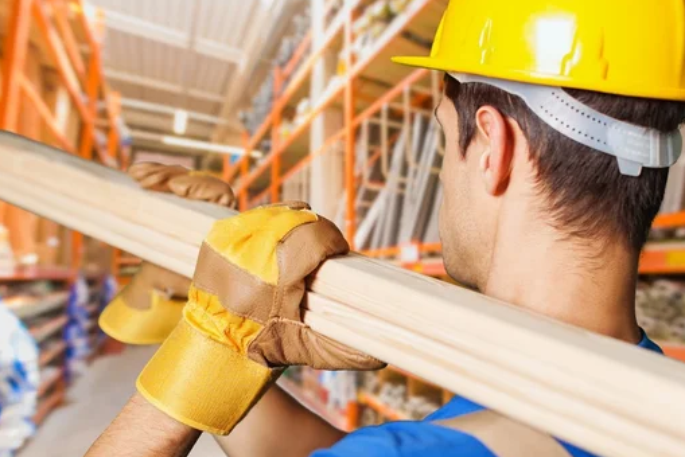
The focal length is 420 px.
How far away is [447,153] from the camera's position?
2.63ft

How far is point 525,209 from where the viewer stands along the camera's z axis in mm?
677

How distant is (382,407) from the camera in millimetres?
3118

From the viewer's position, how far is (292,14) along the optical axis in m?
6.69

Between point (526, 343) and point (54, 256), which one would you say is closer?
point (526, 343)

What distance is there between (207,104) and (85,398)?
8460 mm

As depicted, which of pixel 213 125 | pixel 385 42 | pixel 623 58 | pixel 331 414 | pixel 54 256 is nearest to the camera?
pixel 623 58

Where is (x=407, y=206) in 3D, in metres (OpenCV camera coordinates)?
(0.50, -0.17, 3.17)

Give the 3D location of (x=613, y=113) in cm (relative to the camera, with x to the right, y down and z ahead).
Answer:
(42, -18, 62)

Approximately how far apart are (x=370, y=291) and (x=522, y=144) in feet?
1.19

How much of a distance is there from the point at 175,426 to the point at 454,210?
588mm

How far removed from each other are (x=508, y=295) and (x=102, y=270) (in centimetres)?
795

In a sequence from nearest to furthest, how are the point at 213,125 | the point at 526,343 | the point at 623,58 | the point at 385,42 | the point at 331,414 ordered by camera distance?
the point at 526,343
the point at 623,58
the point at 385,42
the point at 331,414
the point at 213,125

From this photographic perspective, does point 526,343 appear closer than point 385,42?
Yes

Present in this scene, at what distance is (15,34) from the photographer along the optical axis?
2.77 meters

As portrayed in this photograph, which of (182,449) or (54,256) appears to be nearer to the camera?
(182,449)

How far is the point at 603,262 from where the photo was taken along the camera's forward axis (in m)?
0.64

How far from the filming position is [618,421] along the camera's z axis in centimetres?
41

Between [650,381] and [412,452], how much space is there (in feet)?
0.84

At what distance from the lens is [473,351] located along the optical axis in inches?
19.0

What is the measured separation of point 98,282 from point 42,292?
3.67 metres

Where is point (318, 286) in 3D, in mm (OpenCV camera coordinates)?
(-36, 88, 628)

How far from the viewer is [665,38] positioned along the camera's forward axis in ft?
2.00
